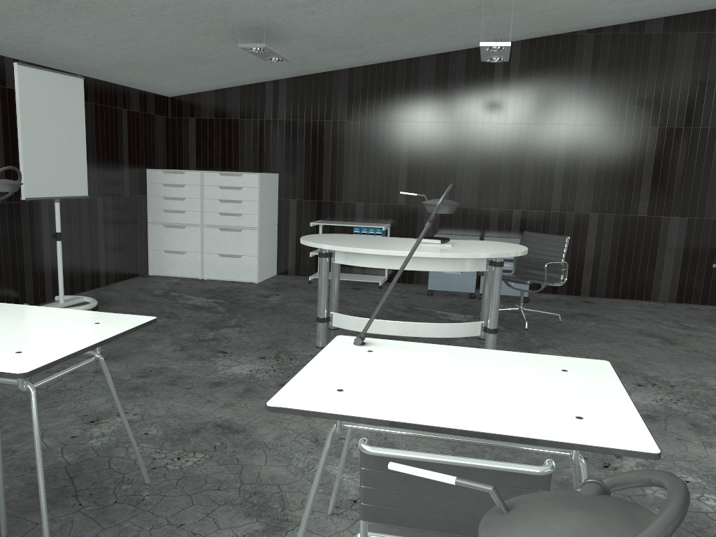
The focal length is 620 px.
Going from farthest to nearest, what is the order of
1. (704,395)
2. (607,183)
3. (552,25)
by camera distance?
1. (607,183)
2. (552,25)
3. (704,395)

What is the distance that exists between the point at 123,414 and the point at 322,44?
415cm

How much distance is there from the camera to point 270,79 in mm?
6810

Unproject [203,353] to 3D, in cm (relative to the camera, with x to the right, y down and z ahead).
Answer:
(-102, 56, 409)

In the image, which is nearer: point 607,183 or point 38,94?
point 38,94

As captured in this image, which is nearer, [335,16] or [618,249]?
[335,16]

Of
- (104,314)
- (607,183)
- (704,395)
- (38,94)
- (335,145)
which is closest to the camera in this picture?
(104,314)

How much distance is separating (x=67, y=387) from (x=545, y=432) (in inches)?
112

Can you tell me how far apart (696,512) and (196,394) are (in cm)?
239

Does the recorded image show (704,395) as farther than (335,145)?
No

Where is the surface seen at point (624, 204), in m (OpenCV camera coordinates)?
(2.70, -0.65, 6.29)

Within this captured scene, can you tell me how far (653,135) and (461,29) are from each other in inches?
88.0

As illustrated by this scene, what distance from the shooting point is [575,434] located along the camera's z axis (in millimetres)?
1407

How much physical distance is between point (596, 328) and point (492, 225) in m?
1.82

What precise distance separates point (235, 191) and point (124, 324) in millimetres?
4429

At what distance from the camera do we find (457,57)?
21.1 ft

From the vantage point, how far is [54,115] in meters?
4.72

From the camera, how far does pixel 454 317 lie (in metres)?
5.37

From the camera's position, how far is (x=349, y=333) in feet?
15.5

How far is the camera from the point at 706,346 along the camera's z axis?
15.5ft

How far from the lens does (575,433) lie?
1415mm

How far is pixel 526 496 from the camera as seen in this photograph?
447 millimetres

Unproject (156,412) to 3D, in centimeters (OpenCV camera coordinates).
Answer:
(-101, 72, 310)
